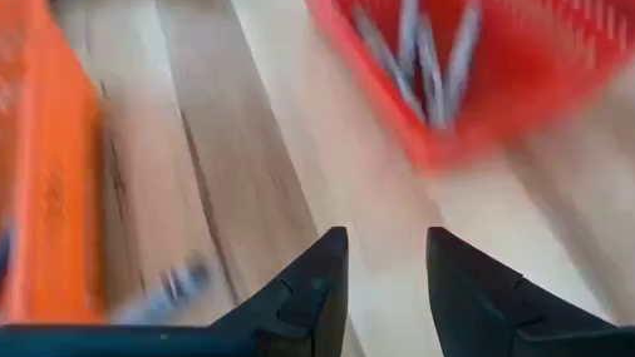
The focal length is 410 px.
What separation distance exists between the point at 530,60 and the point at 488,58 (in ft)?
0.066

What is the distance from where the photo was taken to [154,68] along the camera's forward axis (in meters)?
0.230

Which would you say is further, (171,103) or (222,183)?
(171,103)

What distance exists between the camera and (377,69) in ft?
0.471

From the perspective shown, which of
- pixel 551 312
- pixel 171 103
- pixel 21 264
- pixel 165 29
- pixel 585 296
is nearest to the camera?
pixel 551 312

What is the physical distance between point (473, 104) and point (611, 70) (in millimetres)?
63

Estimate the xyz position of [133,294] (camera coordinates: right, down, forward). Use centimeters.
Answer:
(-7.4, 4.7, 17.1)

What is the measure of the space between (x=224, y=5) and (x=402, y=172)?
153 millimetres

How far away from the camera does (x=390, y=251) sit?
0.162 meters

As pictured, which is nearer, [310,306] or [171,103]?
[310,306]

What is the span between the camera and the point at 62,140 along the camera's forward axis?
0.541ft

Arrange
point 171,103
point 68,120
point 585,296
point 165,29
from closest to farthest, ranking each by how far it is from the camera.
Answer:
point 585,296 → point 68,120 → point 171,103 → point 165,29

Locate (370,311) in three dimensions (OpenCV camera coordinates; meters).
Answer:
(0.020, 0.050, 0.153)

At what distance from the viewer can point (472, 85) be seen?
19.1 centimetres

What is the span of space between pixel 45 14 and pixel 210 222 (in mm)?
110

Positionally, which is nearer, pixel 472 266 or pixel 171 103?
pixel 472 266

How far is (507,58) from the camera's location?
7.65 inches

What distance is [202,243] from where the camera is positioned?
0.177 metres

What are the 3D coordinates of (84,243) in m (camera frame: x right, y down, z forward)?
(-0.090, 0.025, 0.165)

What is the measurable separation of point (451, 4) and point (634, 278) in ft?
0.526

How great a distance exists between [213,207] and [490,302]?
14.1 centimetres

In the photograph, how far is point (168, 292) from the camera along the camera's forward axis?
163mm

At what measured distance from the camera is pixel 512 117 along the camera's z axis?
0.460 feet
